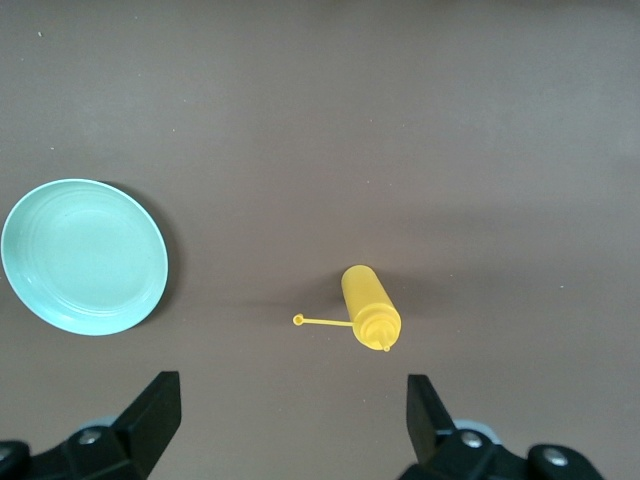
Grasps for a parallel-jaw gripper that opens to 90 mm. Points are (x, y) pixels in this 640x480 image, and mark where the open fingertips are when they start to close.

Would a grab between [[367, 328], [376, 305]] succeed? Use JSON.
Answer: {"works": false, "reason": "too_narrow"}

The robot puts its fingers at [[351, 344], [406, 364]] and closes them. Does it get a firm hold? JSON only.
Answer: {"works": false, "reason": "misses"}

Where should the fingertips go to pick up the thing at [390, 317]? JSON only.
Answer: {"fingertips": [[338, 328], [405, 305]]}

